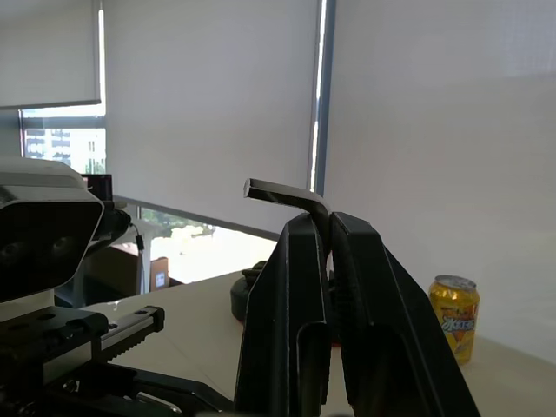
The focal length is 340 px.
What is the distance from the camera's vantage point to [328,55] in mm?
806

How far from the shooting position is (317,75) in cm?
82.3

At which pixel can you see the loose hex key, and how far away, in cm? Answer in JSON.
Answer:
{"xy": [283, 195], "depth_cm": 9.0}

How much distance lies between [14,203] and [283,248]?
82mm

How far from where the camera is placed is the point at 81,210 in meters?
0.12

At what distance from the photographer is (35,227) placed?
0.11 metres

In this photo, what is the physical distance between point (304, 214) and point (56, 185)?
0.09 meters

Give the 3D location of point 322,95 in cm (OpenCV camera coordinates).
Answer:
(11.9, -27.5, 82.2)

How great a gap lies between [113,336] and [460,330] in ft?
1.57

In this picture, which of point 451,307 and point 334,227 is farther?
point 451,307

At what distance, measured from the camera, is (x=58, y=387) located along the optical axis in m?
0.12

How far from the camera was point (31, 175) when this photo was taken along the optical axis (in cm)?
11.2

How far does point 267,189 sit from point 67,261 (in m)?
0.09

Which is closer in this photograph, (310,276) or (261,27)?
(310,276)

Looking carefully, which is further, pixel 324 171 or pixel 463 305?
pixel 324 171

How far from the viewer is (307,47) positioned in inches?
32.69

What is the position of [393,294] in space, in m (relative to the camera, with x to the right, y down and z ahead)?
(0.023, 0.016, 0.065)

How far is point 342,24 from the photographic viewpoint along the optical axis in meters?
0.78
